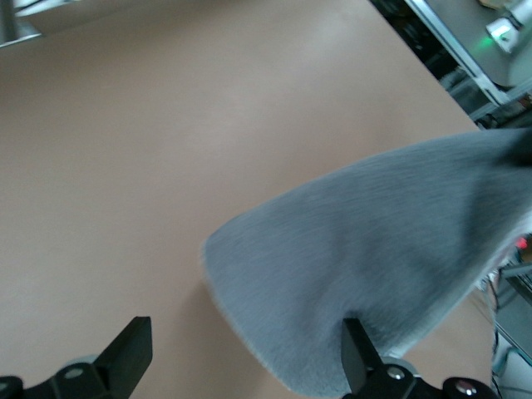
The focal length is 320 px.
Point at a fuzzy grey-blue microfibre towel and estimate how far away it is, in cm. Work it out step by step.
Pixel: (383, 241)
Edges: (349, 166), (430, 329)
Span in pixels = sqrt((430 - 349)^2 + (329 - 166)^2) = 182 px
Real span: about 8.2 cm
Depth = focal length * real span / span in pixels = 320 * 8.2 / 182 = 14.4 cm
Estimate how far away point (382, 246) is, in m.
0.15
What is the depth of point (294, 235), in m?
0.17
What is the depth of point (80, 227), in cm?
43.6
